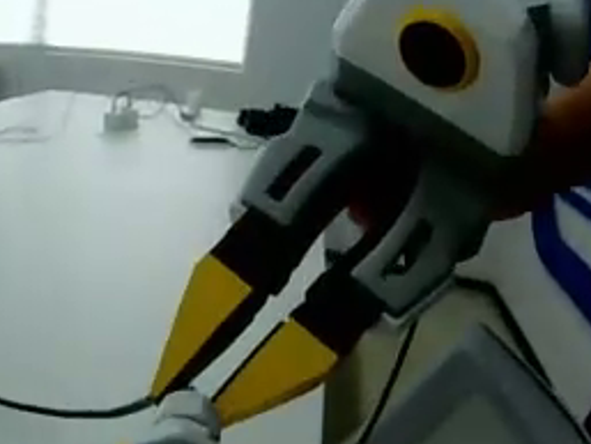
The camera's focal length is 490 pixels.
point [348, 14] distance to camera (m): 0.16
point [185, 33] distance to camera (m): 2.35
point [339, 8] distance to camera (m): 2.23
point [300, 60] distance to camera (m): 2.33
point [152, 376] distance to camera (m): 0.42
